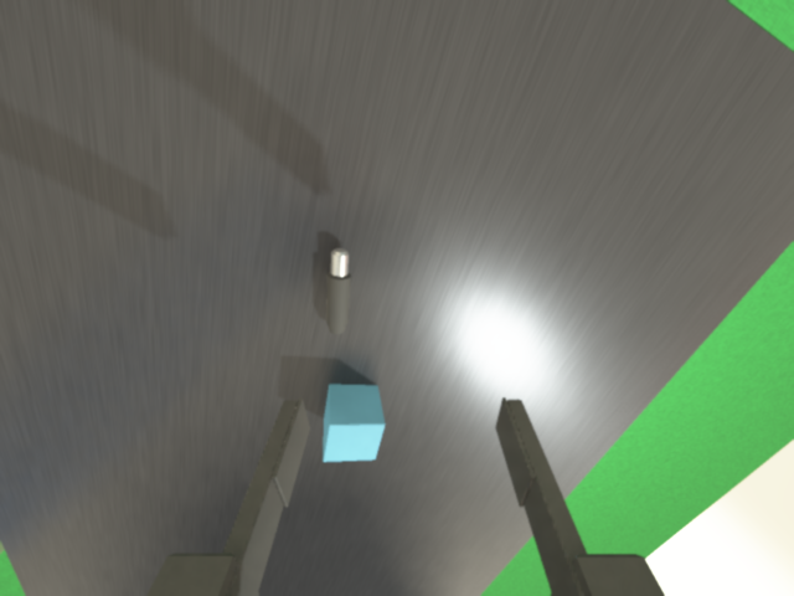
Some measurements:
Q: whats the distance gripper tips -> the cube
[A] 1.6 inches [B] 5.3 inches [C] 2.9 inches
A: C
Q: fingertips to the point at (508,55), forward component along the tool axis only?
[A] 3.7 inches [B] 0.8 inches [C] 1.7 inches
A: A
Q: Compute the depth of the point at (113,576) in camera coordinates.
[A] 10.5 inches [B] 20.0 inches [C] 5.6 inches
A: A
Q: sideways + vertical offset from gripper axis to the point at (508,55)
[A] right 1.9 inches, up 5.0 inches [B] left 1.9 inches, down 5.0 inches [C] right 1.9 inches, down 5.0 inches [D] left 1.9 inches, up 5.0 inches
A: A
Q: To aim at the point at (113,576), where should the TCP go, across and up or down?
[A] right 9.9 inches, down 9.6 inches [B] right 9.9 inches, up 9.6 inches [C] left 9.9 inches, down 9.6 inches [D] left 9.9 inches, up 9.6 inches
A: C
Q: left/right distance from the fingertips to the point at (266,360)
[A] left 3.3 inches [B] right 3.3 inches
A: A
Q: Robot, how far forward along the gripper's pointing direction is the point at (266,360) from your fingertips?
[A] 0.9 inches [B] 2.4 inches [C] 0.6 inches [D] 1.5 inches
A: B
